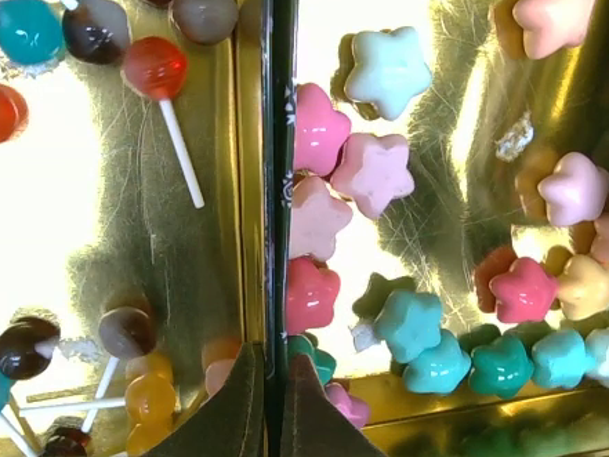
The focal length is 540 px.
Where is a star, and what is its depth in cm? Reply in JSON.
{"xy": [392, 73], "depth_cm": 14.4}
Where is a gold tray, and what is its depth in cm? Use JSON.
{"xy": [475, 202], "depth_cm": 17.4}
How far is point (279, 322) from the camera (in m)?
0.105
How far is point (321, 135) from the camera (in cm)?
14.0
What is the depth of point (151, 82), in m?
0.124
